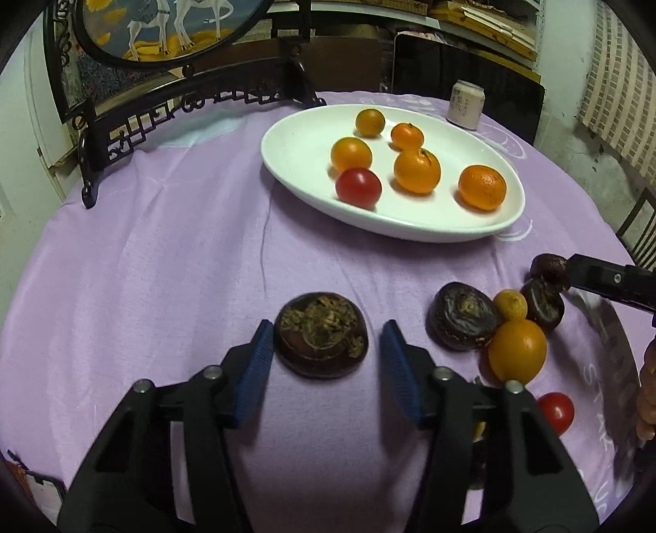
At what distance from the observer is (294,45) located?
0.299 meters

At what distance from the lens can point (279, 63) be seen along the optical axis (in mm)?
313

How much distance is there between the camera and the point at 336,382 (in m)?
0.111

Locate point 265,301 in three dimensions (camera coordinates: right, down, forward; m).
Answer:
(-0.035, 0.024, 0.138)

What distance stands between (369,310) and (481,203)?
0.449 ft

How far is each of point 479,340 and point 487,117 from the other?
603 mm

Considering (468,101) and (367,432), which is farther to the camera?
(468,101)

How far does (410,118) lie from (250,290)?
299mm

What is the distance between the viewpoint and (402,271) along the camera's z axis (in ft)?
0.510

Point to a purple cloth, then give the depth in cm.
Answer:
(172, 254), 15.8 cm

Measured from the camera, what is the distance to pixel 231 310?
0.437 ft

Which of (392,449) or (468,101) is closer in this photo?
(392,449)

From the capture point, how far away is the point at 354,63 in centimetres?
80.8

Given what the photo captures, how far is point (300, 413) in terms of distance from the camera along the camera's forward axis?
0.100 meters

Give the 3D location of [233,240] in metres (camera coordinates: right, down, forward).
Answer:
(-0.066, -0.014, 0.168)

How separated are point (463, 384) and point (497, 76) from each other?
1688mm

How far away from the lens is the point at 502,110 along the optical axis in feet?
3.359

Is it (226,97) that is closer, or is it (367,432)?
(367,432)
